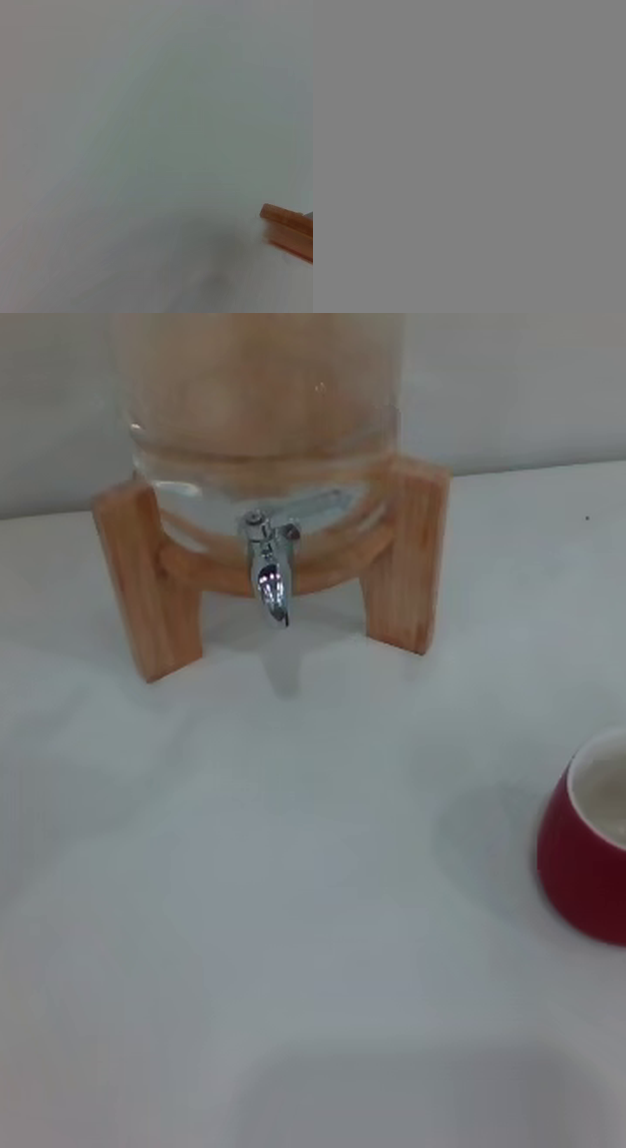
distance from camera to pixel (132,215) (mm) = 467
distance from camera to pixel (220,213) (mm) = 526
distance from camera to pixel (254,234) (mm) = 553
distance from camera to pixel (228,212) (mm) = 531
